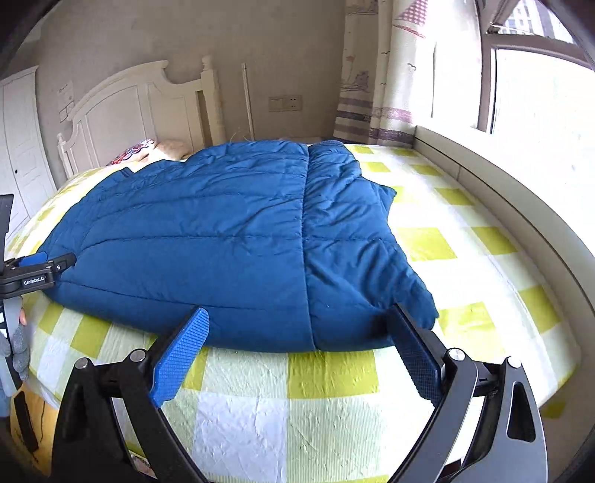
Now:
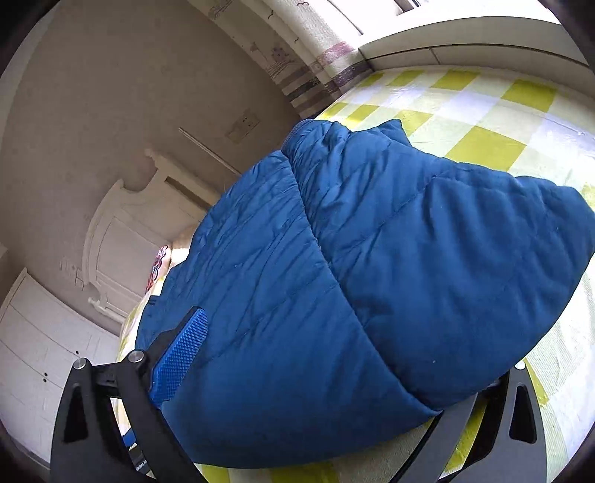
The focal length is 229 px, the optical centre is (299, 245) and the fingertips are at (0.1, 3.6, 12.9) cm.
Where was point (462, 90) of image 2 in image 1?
[451, 205]
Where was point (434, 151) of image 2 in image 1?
[397, 223]
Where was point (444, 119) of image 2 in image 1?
[423, 211]
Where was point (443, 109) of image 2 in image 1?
[428, 205]
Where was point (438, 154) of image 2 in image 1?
[395, 229]
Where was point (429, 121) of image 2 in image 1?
[413, 205]
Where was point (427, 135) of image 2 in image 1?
[404, 210]
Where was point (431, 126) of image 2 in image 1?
[412, 208]
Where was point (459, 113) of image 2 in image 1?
[435, 215]
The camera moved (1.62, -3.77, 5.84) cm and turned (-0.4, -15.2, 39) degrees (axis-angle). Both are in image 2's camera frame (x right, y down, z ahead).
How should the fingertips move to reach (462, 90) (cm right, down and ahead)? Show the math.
In image 1: (451, 205)
Lens distortion: too large to triangulate
Depth ≈ 15.3 cm
Right of the camera ≈ 17.3 cm
Down from the camera ≈ -16.5 cm
Offset = (right, down, depth) - fingertips = (17.3, -16.5, 15.3) - (0.1, 3.6, 12.9) = (17.2, -20.1, 2.4) cm
Between the fingers? no
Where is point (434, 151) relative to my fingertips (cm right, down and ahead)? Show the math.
In image 1: (397, 223)
Lens distortion: too large to triangulate
Depth ≈ 14.9 cm
Right of the camera ≈ 10.8 cm
Down from the camera ≈ -7.6 cm
Offset = (right, down, depth) - fingertips = (10.8, -7.6, 14.9) - (0.1, 3.6, 12.9) = (10.7, -11.2, 2.0) cm
Between the fingers? no
